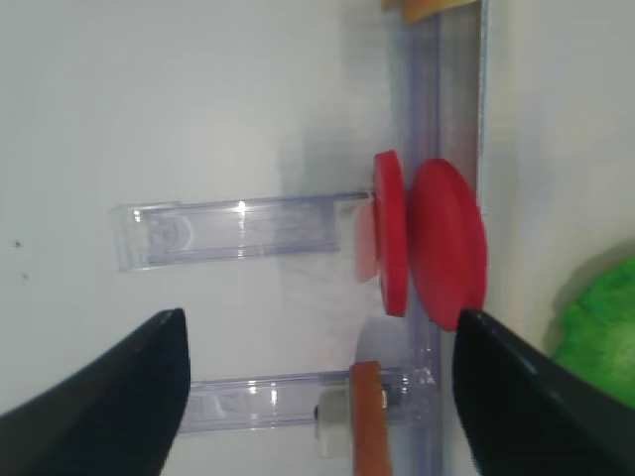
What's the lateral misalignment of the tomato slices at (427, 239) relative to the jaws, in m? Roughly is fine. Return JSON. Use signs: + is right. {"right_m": 0.05}
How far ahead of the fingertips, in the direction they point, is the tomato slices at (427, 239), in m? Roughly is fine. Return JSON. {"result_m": 0.10}
